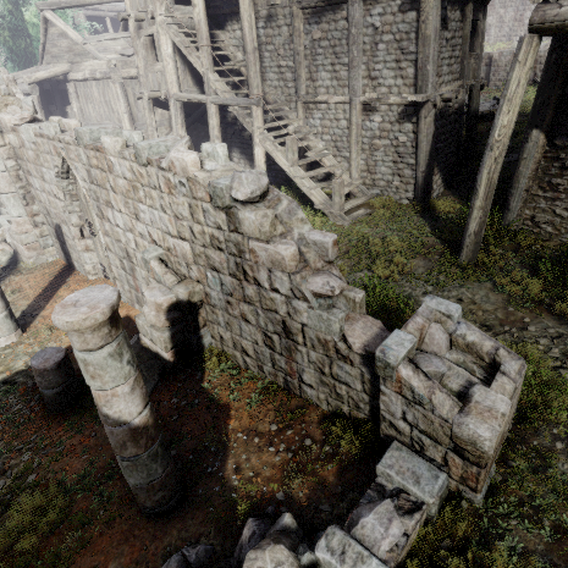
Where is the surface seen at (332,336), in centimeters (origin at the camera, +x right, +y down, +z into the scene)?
(70, 73, 544)

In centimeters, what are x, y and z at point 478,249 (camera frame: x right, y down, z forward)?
(467, -82, 896)

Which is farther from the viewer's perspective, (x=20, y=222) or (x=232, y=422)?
(x=20, y=222)

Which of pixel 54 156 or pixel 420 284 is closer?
pixel 420 284

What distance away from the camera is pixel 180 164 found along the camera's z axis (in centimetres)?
620

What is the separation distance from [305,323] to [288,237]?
50.1 inches

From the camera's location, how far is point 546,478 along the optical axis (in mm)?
4437

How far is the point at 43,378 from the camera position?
7.30 metres

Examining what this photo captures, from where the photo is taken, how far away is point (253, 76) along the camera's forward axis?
12.5m

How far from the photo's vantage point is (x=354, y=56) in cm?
1196

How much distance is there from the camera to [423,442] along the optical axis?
15.1 ft

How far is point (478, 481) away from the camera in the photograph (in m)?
4.24

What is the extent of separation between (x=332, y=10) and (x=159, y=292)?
34.9 ft

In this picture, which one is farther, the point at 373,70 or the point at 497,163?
the point at 373,70

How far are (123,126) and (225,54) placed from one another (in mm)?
7393

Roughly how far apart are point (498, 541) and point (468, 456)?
0.87 m

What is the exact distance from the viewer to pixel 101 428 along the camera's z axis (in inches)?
280

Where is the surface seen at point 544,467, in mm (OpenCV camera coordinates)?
(3165, 2219, 4566)

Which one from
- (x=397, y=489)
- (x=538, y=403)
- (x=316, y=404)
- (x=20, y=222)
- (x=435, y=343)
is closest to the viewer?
(x=397, y=489)

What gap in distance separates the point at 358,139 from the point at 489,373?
34.0 feet

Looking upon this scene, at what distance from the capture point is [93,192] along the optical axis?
9298 mm

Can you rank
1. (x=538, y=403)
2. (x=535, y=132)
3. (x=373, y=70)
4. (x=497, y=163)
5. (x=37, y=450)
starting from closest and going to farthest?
1. (x=538, y=403)
2. (x=37, y=450)
3. (x=497, y=163)
4. (x=535, y=132)
5. (x=373, y=70)

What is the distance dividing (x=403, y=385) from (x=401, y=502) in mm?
1211
